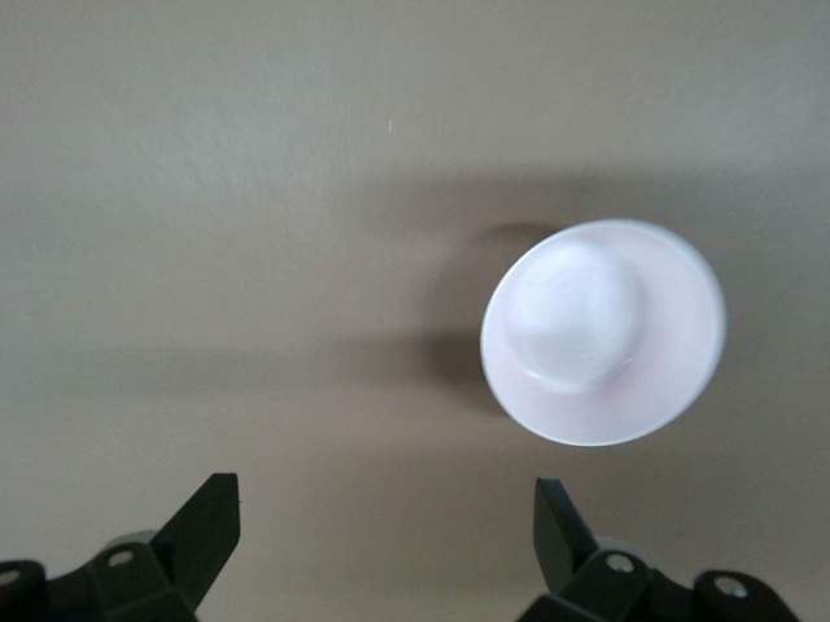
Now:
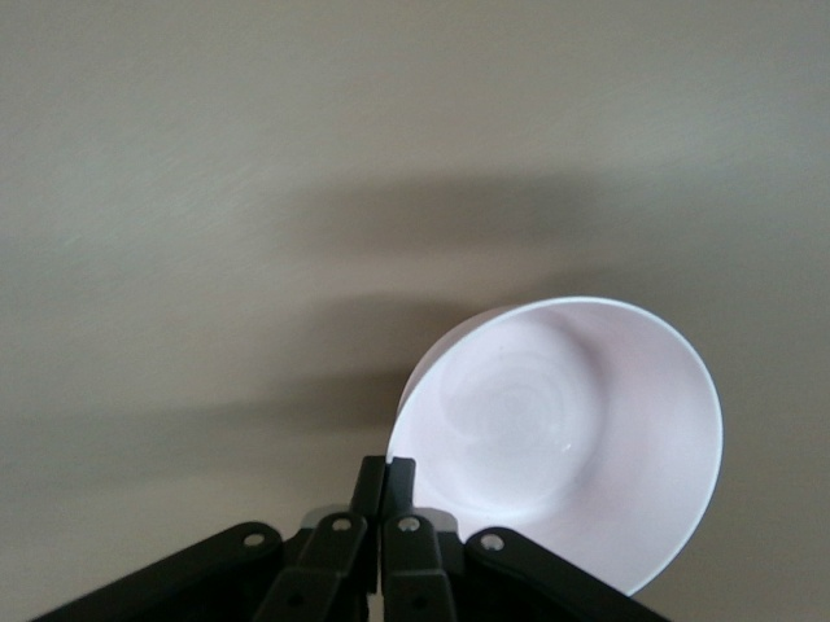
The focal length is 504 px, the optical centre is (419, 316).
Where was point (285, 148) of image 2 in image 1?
[554, 71]
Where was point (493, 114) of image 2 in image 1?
[721, 50]
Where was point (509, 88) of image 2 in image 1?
[739, 28]
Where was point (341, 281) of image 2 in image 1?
[580, 180]
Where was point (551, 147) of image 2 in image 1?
[766, 80]
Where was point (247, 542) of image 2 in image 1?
on the gripper
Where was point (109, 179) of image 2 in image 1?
[422, 87]
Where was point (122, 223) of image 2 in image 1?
[425, 122]
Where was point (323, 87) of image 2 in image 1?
[590, 23]
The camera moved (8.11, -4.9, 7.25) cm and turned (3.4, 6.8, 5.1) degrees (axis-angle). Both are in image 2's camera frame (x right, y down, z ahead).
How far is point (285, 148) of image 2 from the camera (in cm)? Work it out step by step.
Same point in image 1: (554, 71)
Lens distortion: small
With the camera's turn undone = (554, 71) rotated by (-3.4, -6.8, -5.1) degrees = (469, 104)
Disparity in x = 469 - 285 = 184 px
Pixels from centre = 469 - 419 = 50 px
Depth = (focal length × move right - pixels from centre × move ahead) / disparity = (504 × 8.11 - 50 × 7.25) / 184 = (4087.44 - 362.5) / 184 = 3724.94 / 184 = 20.2 cm
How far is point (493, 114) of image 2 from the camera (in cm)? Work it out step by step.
Same point in image 1: (721, 50)
Lens distortion: small
With the camera's turn undone = (721, 50) rotated by (-3.4, -6.8, -5.1) degrees = (617, 80)
Disparity in x = 617 - 493 = 124 px
Pixels from centre = 617 - 419 = 198 px
Depth = (focal length × move right - pixels from centre × move ahead) / disparity = (504 × 8.11 - 198 × 7.25) / 124 = (4087.44 - 1435.5) / 124 = 2651.94 / 124 = 21.4 cm
